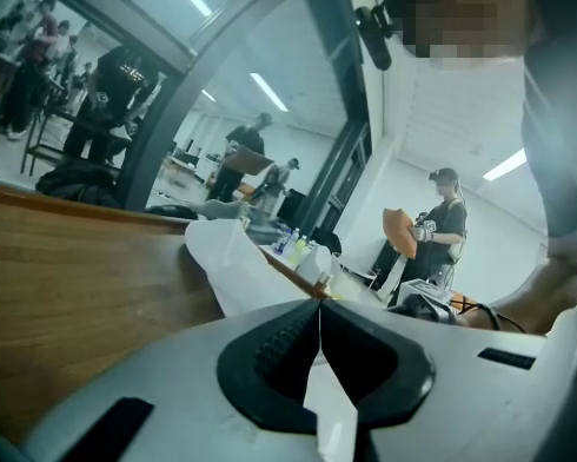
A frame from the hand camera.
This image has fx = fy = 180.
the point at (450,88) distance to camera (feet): 4
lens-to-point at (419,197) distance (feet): 10
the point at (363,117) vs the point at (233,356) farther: point at (363,117)
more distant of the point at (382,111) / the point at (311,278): point at (382,111)
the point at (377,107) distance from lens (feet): 6
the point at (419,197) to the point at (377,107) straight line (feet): 7
